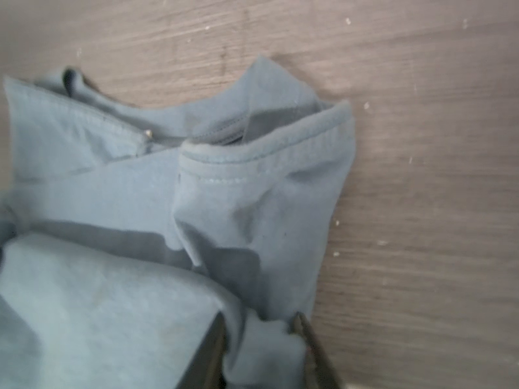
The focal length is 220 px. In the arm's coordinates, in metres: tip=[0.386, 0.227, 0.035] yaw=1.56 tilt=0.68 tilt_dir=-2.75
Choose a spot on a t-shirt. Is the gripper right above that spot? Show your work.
T-shirt: at (125, 220)
Going straight down, the gripper lands at: (264, 322)
Gap right in the image ≈ -0.083 m
Gap up in the image ≈ 0.043 m
Image right, in the arm's axes = (cos(yaw), sin(yaw)) = (cos(1.56), sin(1.56)) = (0.011, 1.000)
Image up, in the arm's axes = (-sin(yaw), cos(yaw)) = (-1.000, 0.011)
Move = gap right × image right + gap up × image up = -0.083 × (0.011, 1.000) + 0.043 × (-1.000, 0.011) = (-0.044, -0.083) m
New position = tip + move = (0.386, 0.227) + (-0.044, -0.083) = (0.342, 0.144) m
Length of the move = √((-0.044)² + (-0.083)²) = 0.094 m
Lined up (within 0.02 m)? 0.094 ≥ 0.02, so no
